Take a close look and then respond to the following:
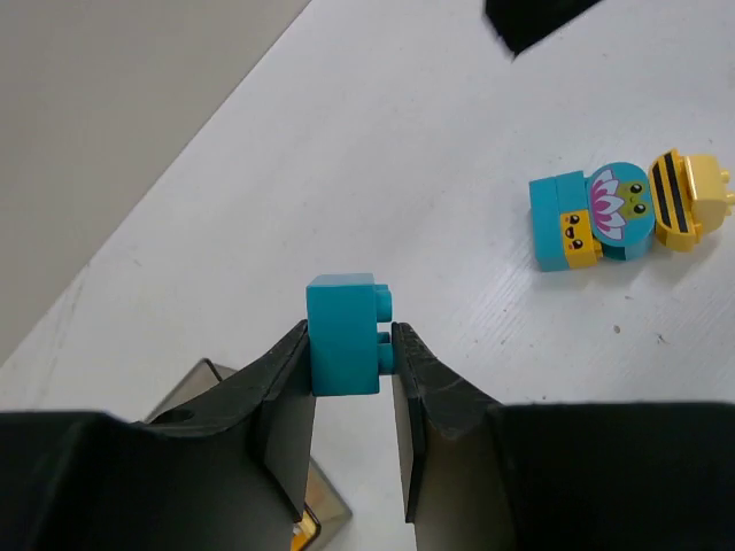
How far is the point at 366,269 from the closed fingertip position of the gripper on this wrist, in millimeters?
254

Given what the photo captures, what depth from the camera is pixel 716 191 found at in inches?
10.57

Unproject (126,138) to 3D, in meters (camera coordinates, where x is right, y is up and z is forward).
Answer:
(-0.264, 0.155, 0.481)

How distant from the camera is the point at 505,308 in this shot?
34.8 cm

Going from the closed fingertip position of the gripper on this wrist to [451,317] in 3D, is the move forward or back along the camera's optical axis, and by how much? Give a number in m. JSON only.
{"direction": "forward", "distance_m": 0.211}

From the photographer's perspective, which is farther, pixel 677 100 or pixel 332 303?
pixel 677 100

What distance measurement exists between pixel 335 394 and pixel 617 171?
10.98 inches

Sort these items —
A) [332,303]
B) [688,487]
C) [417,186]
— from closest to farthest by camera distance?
[688,487] → [332,303] → [417,186]

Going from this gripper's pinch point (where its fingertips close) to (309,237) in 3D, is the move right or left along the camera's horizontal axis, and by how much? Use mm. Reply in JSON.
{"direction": "left", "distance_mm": 53}

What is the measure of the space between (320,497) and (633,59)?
0.434m

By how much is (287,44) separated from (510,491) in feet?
1.954

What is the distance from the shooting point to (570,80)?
1.276ft

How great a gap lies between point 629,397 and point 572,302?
0.245ft

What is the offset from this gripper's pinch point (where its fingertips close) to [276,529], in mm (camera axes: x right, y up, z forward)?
(-12, -31, -65)

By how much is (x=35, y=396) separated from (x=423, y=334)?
17.73 inches

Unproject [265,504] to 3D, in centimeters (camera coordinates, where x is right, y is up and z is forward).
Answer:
(-1.8, -3.8, 7.6)

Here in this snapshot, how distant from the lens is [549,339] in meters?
0.329

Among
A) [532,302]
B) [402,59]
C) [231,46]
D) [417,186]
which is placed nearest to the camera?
[532,302]

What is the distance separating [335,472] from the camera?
354 millimetres

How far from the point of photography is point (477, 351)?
345 millimetres

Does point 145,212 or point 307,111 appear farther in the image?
point 145,212

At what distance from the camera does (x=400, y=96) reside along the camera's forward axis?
449 millimetres

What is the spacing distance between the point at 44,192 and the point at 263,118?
0.781ft

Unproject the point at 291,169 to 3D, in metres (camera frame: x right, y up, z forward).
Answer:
(-0.084, 0.118, 0.471)

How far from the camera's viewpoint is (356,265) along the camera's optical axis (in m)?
0.406

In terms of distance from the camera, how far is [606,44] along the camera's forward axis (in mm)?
388

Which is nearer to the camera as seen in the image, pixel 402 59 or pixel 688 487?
pixel 688 487
